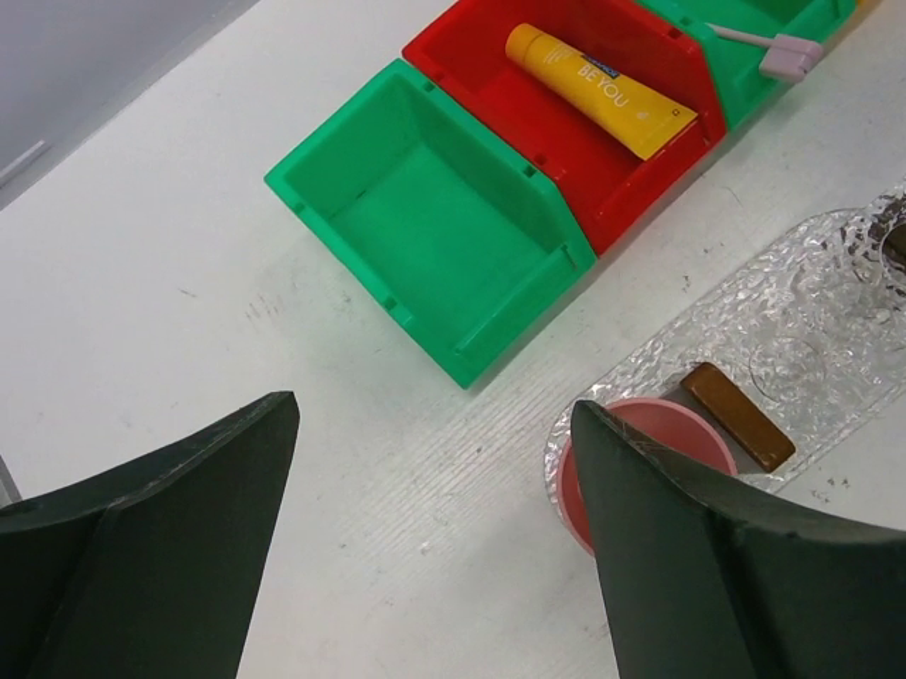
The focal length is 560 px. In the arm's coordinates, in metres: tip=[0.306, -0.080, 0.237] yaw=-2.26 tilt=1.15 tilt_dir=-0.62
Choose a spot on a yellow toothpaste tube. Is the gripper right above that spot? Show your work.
Yellow toothpaste tube: pixel (637, 113)
Going straight down, the gripper lands at: (505, 459)
Gap right in the image ≈ 0.094 m
Gap up in the image ≈ 0.216 m
Image right, in the arm's axes = (cos(yaw), sin(yaw)) = (cos(-2.26), sin(-2.26)) = (-0.636, -0.772)
Image up, in the arm's axes = (-sin(yaw), cos(yaw)) = (0.772, -0.636)
Move = gap right × image right + gap up × image up = 0.094 × (-0.636, -0.772) + 0.216 × (0.772, -0.636) = (0.107, -0.210) m
Target = tip + move = (0.306, -0.080) + (0.107, -0.210) = (0.413, -0.290) m
Length of the move = √(0.107² + (-0.210)²) = 0.236 m
Lined up (within 0.02 m)? 0.236 ≥ 0.02, so no
